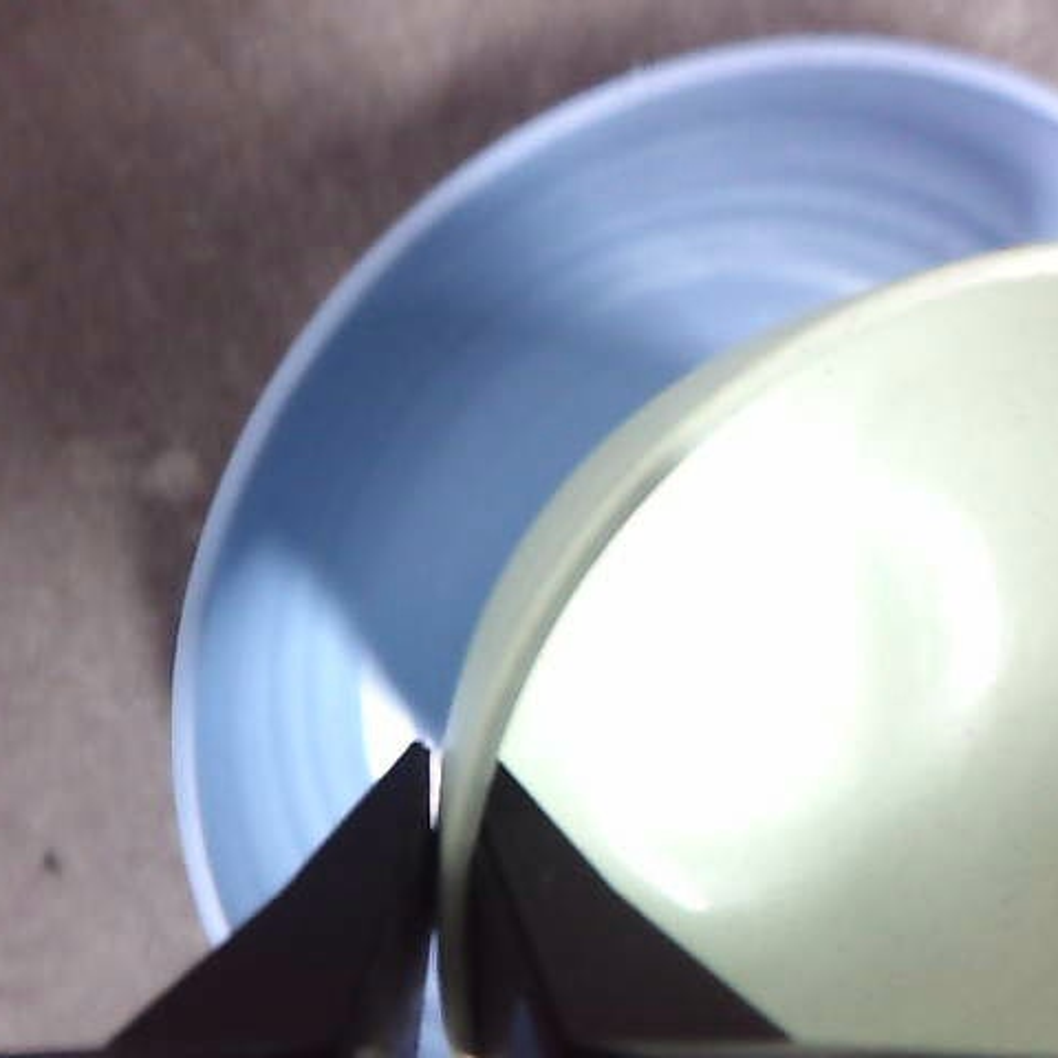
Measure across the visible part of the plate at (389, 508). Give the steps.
Actual size ≈ 15.4 cm
Edges: (175, 679), (979, 65)
Size in pixels = √((979 - 175)² + (679 - 65)²) = 1012 px
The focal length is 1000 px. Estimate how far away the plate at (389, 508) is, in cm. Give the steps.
Distance from the camera = focal length · actual size / size in pixels = 1000 · 15.4 / 1012 = 15.2 cm
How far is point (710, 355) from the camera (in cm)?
17.3
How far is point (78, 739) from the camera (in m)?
0.166
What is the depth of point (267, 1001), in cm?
7.1
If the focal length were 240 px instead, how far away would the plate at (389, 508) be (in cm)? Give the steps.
Distance from the camera = focal length · actual size / size in pixels = 240 · 15.4 / 1012 = 3.7 cm
